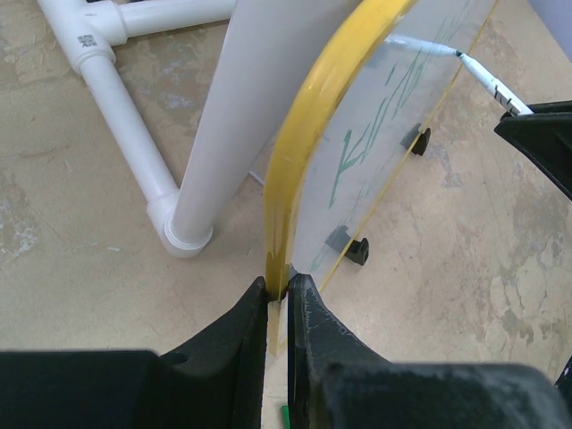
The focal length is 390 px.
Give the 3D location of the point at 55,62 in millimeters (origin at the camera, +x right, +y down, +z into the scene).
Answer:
(-187, -124, 321)

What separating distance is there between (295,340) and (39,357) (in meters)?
0.06

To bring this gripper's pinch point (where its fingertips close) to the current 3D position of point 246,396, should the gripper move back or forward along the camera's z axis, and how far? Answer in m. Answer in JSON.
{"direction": "back", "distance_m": 0.081}

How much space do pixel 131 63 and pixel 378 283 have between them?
300 millimetres

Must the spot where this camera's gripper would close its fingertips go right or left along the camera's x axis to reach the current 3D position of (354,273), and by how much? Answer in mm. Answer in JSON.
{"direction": "right", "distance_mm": 65}

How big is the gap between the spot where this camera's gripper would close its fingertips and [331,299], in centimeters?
20.6

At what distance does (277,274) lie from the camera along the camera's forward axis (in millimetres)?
115

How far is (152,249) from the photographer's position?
306 mm

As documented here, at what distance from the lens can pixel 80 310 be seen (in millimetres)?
281

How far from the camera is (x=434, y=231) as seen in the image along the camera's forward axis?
1.317 ft

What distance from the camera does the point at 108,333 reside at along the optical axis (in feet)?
0.93

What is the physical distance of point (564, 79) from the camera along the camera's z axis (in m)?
0.55

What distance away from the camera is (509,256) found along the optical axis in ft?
1.40

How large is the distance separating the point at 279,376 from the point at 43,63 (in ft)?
1.20

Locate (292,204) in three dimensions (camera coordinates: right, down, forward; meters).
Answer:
(0.002, -0.002, 0.091)

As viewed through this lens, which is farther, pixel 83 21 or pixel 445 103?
pixel 445 103

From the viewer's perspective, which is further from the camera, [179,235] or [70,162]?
[70,162]

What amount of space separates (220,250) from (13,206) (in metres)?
0.15

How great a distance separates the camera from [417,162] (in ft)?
1.37

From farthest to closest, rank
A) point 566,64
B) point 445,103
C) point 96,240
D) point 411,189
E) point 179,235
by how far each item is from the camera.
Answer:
point 566,64 > point 445,103 > point 411,189 > point 96,240 > point 179,235

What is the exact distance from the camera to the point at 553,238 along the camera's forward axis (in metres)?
0.46

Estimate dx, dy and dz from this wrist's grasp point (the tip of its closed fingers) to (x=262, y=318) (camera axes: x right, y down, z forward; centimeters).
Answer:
(-0.6, 0.1, -5.1)

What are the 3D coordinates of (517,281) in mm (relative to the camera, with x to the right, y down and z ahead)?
(266, 76, 422)

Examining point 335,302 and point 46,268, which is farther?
point 335,302

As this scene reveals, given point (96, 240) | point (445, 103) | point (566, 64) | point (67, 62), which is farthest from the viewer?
point (566, 64)

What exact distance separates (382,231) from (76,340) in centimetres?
27.6

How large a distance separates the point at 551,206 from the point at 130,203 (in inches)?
19.38
